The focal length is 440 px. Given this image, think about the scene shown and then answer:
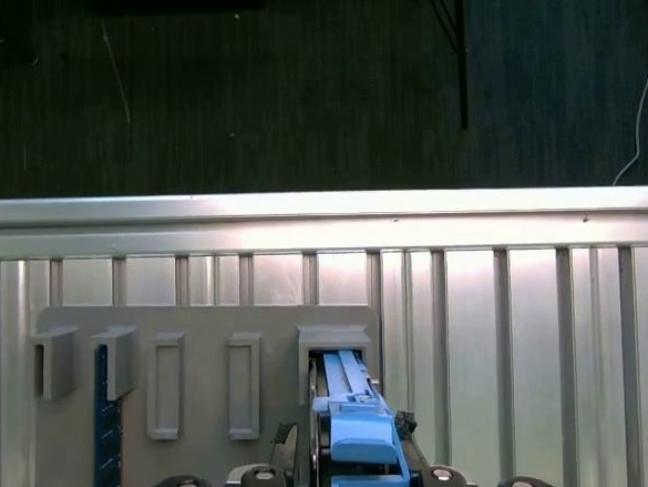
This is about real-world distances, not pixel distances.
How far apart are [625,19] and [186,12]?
45.09 inches

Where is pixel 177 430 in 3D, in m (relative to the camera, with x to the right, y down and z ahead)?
(-0.085, 0.109, 0.249)

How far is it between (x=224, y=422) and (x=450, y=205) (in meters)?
0.19

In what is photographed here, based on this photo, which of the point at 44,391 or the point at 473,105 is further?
the point at 473,105

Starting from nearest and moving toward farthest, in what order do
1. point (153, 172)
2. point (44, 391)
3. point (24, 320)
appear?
point (44, 391) < point (24, 320) < point (153, 172)

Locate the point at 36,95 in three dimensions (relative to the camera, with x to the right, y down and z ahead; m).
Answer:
(-0.728, -0.372, 1.089)

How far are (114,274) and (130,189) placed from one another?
2.941ft

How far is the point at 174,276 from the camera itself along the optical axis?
0.882 ft

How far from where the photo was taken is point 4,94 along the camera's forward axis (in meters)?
1.09

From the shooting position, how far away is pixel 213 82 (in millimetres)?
1103

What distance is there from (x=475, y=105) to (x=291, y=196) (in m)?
1.00

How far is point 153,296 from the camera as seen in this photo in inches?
10.52

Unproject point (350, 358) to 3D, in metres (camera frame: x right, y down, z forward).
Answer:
(0.012, 0.053, 0.200)

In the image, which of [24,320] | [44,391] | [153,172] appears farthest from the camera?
[153,172]

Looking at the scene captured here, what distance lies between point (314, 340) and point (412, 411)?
0.301 ft

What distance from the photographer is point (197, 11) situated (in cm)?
111.3

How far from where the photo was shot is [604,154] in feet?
3.74

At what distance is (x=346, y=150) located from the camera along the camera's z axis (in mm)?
1104

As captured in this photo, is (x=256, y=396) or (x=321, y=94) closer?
(x=256, y=396)

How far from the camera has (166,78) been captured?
1.10 metres

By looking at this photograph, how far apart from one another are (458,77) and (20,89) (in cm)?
111.2

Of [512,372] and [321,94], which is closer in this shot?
[512,372]

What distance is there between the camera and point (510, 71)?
1144 mm
